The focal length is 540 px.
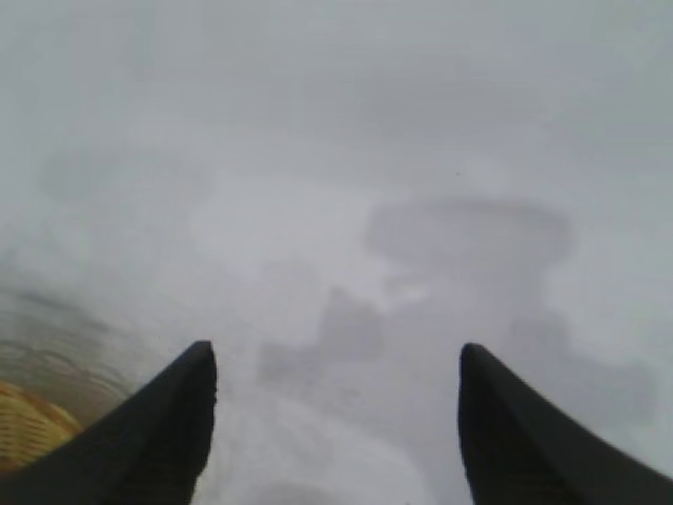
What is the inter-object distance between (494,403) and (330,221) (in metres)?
0.181

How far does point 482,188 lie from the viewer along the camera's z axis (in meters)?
0.254

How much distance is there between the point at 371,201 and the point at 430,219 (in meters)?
0.030

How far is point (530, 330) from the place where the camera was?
0.242m

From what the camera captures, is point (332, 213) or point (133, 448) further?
point (332, 213)

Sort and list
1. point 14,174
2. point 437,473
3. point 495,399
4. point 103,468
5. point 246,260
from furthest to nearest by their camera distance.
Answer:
point 14,174 → point 246,260 → point 437,473 → point 495,399 → point 103,468

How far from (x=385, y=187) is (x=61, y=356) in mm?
202

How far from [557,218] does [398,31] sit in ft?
0.399

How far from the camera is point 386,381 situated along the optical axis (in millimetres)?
255

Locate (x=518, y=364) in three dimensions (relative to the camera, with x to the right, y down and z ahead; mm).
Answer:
(80, 55, 241)

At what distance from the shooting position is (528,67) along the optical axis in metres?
0.255

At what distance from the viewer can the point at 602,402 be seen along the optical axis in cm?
23.1

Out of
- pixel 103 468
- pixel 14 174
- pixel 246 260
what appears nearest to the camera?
pixel 103 468

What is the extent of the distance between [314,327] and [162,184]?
11.8 cm

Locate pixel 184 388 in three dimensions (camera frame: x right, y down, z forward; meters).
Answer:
(-0.028, 0.027, 0.098)

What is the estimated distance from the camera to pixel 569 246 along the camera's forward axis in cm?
24.2

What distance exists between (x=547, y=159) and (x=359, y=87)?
0.323 feet

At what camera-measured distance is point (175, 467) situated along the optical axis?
0.311 ft

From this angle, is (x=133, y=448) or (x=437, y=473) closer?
(x=133, y=448)

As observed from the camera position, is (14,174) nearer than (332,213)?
No

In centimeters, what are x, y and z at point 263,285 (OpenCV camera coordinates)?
(-3.9, 2.3, 27.7)

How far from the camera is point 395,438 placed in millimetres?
251

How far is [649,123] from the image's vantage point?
0.239 m
